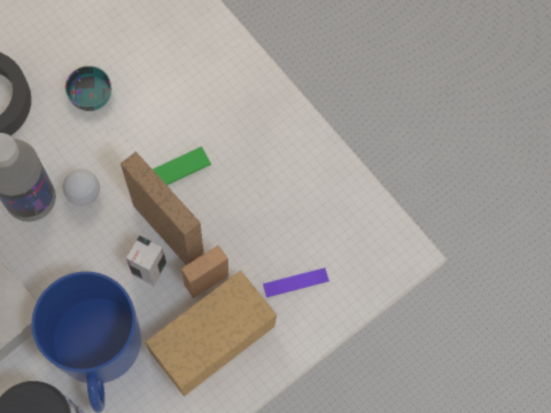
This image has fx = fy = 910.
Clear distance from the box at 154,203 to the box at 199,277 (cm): 1.0
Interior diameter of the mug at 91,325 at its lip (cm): 9.4
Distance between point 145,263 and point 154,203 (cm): 6.9
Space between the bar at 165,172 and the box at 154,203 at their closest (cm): 1.5
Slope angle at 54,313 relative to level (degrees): 87
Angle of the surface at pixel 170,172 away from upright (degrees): 89
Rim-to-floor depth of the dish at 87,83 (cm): 1.7
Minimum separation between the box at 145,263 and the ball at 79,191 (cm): 7.7
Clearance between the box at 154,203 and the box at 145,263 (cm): 1.5
